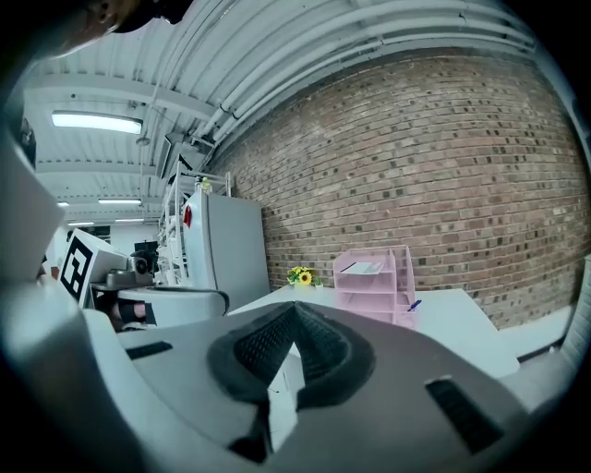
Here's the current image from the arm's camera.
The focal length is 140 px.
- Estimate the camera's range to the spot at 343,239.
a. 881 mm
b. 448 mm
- a
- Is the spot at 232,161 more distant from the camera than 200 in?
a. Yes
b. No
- b
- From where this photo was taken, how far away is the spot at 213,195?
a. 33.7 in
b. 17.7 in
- a
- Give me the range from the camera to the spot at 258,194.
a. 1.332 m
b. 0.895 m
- a
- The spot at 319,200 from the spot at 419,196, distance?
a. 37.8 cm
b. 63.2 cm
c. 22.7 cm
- b
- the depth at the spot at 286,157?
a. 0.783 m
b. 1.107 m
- b
